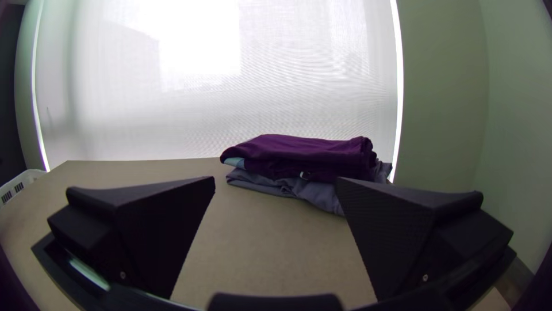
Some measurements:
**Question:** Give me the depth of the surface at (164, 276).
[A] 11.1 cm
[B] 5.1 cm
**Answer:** B

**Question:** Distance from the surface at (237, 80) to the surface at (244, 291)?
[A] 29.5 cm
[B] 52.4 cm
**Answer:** B

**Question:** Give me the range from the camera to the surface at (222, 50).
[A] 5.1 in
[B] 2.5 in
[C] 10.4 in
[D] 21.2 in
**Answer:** D

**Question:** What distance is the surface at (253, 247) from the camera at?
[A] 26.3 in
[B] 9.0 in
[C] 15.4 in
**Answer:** B

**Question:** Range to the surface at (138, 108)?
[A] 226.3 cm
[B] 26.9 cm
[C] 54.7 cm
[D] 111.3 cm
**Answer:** C

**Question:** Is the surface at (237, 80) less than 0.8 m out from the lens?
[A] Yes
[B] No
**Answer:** A

